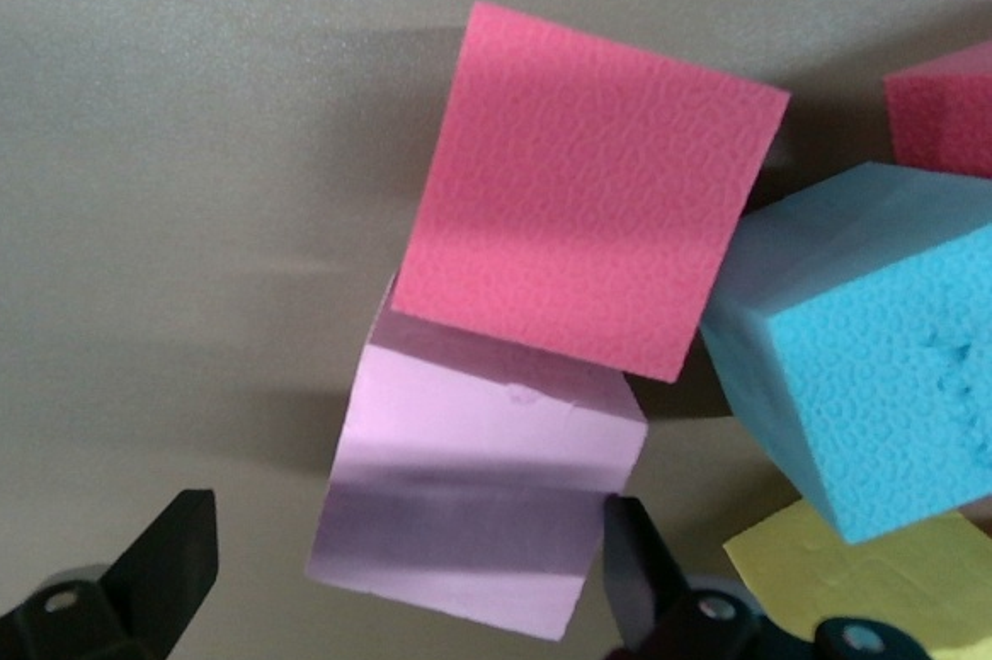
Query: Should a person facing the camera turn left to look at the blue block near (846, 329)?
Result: yes
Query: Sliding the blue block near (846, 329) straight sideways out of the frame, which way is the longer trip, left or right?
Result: left
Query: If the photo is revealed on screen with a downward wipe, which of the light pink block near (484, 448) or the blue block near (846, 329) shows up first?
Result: the blue block
